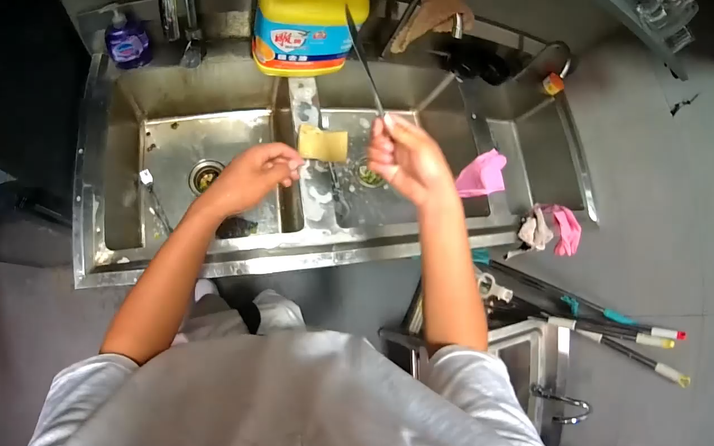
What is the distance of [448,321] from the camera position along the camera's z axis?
0.41 m

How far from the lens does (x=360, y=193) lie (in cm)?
99.3

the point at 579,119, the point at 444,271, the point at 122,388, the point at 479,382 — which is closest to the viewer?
the point at 122,388

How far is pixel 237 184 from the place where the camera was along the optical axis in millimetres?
381

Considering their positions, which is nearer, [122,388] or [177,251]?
[122,388]

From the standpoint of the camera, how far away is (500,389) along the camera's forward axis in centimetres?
32.1

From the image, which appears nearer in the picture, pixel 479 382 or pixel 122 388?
pixel 122 388

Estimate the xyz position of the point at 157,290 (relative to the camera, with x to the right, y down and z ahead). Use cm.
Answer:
(-21.7, 7.4, 32.8)

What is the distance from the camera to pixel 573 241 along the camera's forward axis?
934mm

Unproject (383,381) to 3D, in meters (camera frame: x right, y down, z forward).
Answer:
(0.033, 0.172, 0.349)

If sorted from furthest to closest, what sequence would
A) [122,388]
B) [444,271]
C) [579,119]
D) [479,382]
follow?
[579,119]
[444,271]
[479,382]
[122,388]

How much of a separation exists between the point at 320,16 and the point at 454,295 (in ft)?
1.67

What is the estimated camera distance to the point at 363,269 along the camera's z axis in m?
1.43

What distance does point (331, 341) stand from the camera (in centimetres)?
46.4

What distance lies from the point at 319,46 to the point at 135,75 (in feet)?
1.45

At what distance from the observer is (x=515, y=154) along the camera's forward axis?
1258 millimetres

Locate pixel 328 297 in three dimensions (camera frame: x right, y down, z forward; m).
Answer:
(-0.121, 0.326, 1.480)

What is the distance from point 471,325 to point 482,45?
90.4 centimetres

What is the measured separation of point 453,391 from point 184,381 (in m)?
0.27

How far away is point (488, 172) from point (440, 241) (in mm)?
526

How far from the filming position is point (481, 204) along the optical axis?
2.759ft

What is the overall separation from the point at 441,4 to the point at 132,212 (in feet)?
2.65
